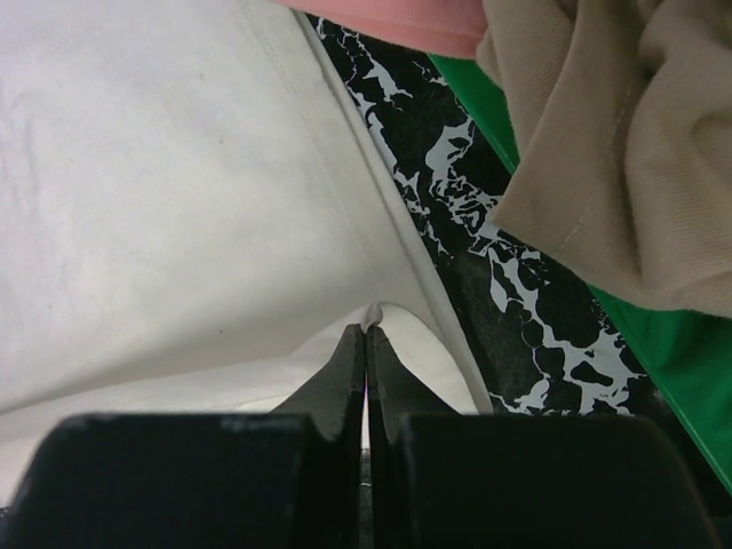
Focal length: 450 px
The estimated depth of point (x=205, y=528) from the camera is 29 mm.
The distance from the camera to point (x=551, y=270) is 191 mm.
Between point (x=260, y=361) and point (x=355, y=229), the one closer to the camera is point (x=355, y=229).
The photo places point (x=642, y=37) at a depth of 85 mm.
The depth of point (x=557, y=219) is 86 mm.
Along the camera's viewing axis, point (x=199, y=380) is 276 mm out.
